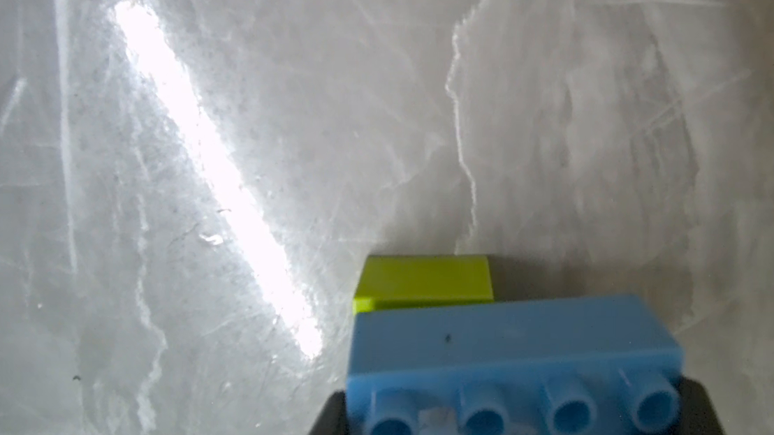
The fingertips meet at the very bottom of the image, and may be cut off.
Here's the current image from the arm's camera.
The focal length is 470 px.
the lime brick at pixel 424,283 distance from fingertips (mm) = 28
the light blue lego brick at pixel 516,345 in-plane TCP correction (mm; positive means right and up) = +10, +18
